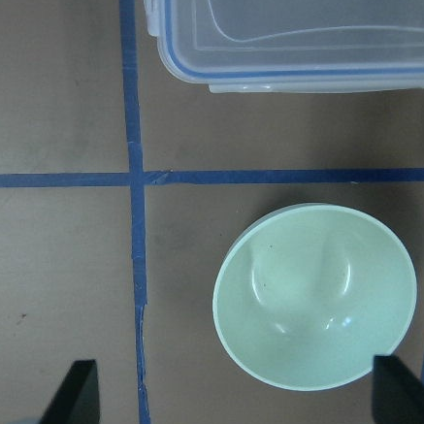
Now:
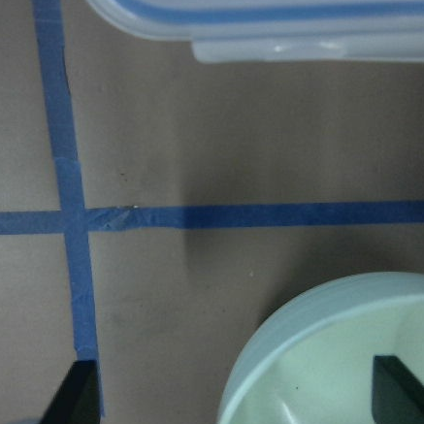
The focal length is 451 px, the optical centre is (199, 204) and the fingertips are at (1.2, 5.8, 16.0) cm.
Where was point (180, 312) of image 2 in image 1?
[195, 236]
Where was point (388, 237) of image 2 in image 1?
[315, 190]
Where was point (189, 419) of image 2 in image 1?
[199, 306]
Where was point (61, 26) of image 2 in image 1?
[136, 71]
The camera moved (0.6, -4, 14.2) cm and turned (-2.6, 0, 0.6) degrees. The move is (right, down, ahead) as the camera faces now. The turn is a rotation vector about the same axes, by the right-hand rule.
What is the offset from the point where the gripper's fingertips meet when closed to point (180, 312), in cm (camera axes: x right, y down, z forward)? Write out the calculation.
In image 1: (195, 236)
Lens distortion: small
Corrected for the turn = (195, 236) rotated by (2.6, 0, -0.6) degrees = (195, 216)
Parallax in y = 216 − 312 = -96 px
Pixels from centre = 216 − 204 = 12 px
Depth = (focal length × move down − pixels from centre × move ahead) ÷ parallax = (451 × (-4) − 12 × 14.2) ÷ (-96) = (-1804 − 170.4) ÷ (-96) = -1974.4 ÷ (-96) = 20.6 cm
Right of the camera = (x − centre x) × depth ÷ focal length = (180 − 199) × 20.6 ÷ 451 = -0.9 cm
Down from the camera = (y − centre y) × depth ÷ focal length = (312 − 204) × 20.6 ÷ 451 = 4.9 cm
Offset = (right, down, depth) − fingertips = (-0.9, 4.9, 20.6) − (1.2, 5.8, 16.0) = (-2.1, -0.9, 4.6) cm
Between the fingers? no
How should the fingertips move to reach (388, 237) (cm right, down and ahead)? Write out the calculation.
In image 1: (315, 190)
Lens distortion: small
Corrected for the turn = (315, 190) rotated by (2.6, 0, -0.6) degrees = (315, 168)
Parallax in x = 315 − 388 = -73 px
Pixels from centre = 315 − 199 = 116 px
Depth = (focal length × move right − pixels from centre × move ahead) ÷ parallax = (451 × 0.6 − 116 × 14.2) ÷ (-73) = (270.6 − 1647.2) ÷ (-73) = -1376.6 ÷ (-73) = 18.9 cm
Right of the camera = (x − centre x) × depth ÷ focal length = (388 − 199) × 18.9 ÷ 451 = 7.9 cm
Down from the camera = (y − centre y) × depth ÷ focal length = (237 − 204) × 18.9 ÷ 451 = 1.4 cm
Offset = (right, down, depth) − fingertips = (7.9, 1.4, 18.9) − (1.2, 5.8, 16.0) = (6.7, -4.4, 2.9) cm
Between the fingers? no
